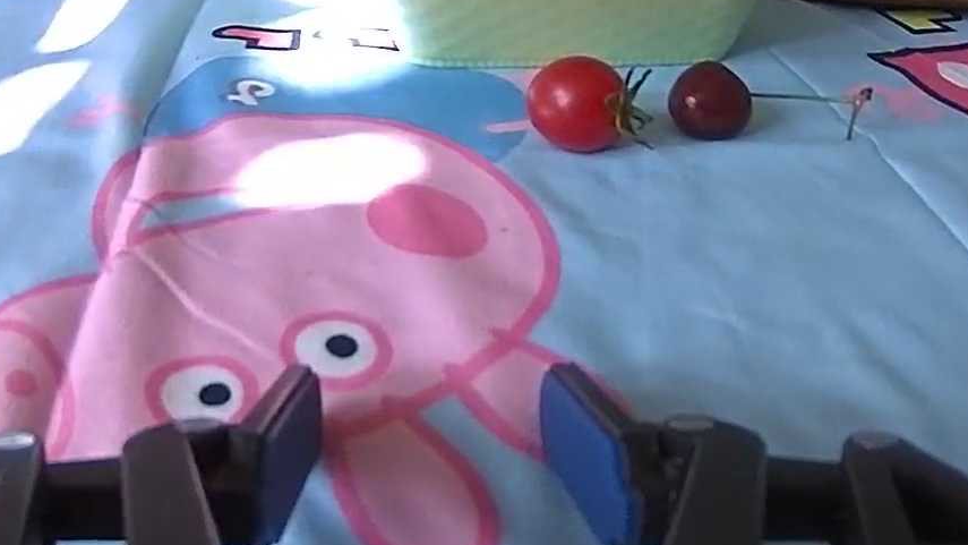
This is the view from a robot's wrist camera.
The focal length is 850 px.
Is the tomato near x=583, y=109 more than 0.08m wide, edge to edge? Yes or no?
No
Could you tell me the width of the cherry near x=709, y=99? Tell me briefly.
0.026m wide.
